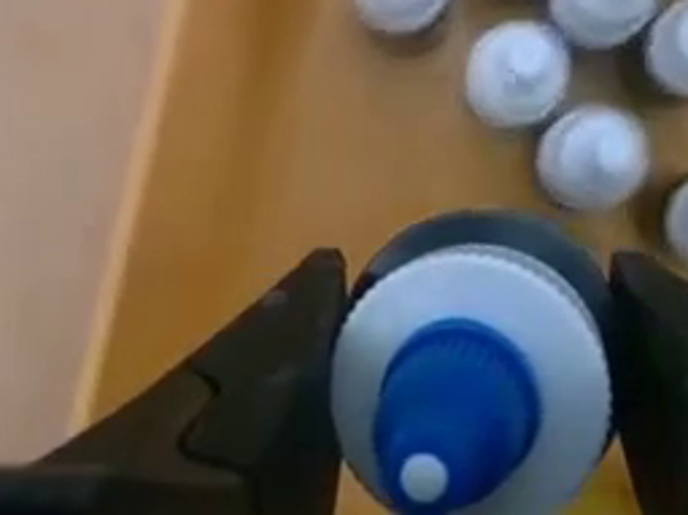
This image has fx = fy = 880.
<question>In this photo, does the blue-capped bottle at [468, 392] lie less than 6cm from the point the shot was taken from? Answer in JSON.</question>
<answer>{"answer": false}</answer>
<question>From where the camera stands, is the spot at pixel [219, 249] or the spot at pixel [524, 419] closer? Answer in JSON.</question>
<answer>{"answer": "spot at pixel [524, 419]"}</answer>
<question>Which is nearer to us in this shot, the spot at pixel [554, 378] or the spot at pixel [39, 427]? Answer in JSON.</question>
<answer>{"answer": "spot at pixel [554, 378]"}</answer>
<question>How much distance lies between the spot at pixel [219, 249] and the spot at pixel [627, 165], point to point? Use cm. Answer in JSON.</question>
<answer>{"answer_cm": 8.0}</answer>
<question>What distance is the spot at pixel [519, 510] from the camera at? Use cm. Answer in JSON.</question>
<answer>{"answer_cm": 8.6}</answer>
